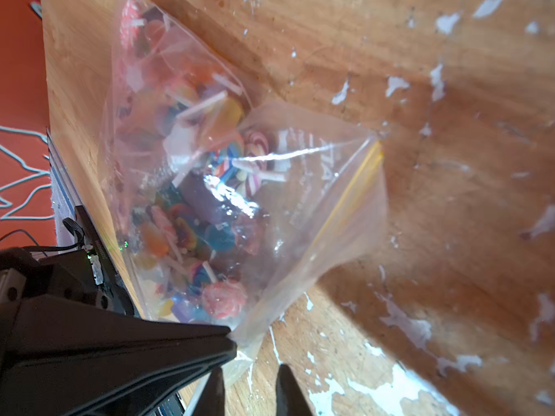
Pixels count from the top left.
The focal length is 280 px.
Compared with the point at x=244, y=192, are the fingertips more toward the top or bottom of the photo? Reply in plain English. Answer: The fingertips are nearer the bottom of the photo than the point at x=244, y=192.
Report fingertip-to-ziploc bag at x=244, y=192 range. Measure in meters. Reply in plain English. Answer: Around 0.071 metres, I'd say.
